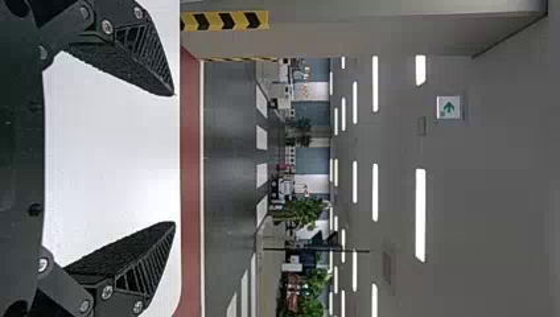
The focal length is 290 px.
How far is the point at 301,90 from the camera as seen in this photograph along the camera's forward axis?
971.9cm

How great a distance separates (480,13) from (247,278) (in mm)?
5077

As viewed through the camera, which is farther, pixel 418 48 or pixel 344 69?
pixel 344 69

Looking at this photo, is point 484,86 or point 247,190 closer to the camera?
point 484,86

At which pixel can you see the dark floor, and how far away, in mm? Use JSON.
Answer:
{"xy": [229, 152], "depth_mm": 4134}

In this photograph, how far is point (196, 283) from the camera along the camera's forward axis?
286.5 cm

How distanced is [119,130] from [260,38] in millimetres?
2161

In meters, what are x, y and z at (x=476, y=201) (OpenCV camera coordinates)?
(1.822, 0.419, 2.701)

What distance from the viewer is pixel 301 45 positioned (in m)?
2.486

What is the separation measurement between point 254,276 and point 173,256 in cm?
593.3

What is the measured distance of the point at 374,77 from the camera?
248.73 inches

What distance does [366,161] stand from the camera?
7.219 metres

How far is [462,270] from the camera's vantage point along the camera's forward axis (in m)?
2.925

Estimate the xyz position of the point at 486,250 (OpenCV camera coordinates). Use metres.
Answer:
(1.812, 0.833, 2.543)

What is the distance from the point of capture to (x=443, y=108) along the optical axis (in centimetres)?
286.2

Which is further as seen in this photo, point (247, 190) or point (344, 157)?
point (344, 157)

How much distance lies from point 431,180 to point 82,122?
12.931ft

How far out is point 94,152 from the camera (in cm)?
34.2
